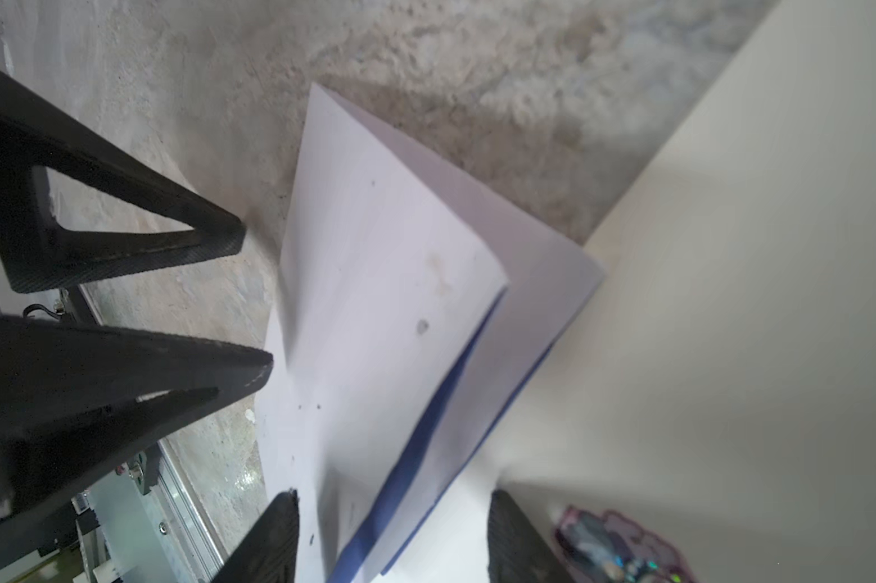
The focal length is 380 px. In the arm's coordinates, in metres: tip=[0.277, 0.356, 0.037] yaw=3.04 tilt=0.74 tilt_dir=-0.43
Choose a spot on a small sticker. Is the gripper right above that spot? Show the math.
Small sticker: pixel (618, 554)
Spot straight below the gripper: (411, 485)
Error right in the image ≈ 0.048 m
Error up in the image ≈ 0.006 m, ignoring height (the point only appears below the landing spot because of the viewpoint)
Image right, in the arm's axes = (cos(yaw), sin(yaw)) = (cos(3.04), sin(3.04)) = (-0.995, 0.101)
Image up, in the arm's axes = (-sin(yaw), cos(yaw)) = (-0.101, -0.995)
Move = error right * image right + error up * image up = 0.048 * (-0.995, 0.101) + 0.006 * (-0.101, -0.995) = (-0.048, -0.001) m
Target = tip + move = (0.277, 0.356) + (-0.048, -0.001) = (0.229, 0.355) m
Length of the move = sqrt((-0.048)^2 + (-0.001)^2) = 0.048 m
Lined up (within 0.02 m)? 0.048 >= 0.02, so no
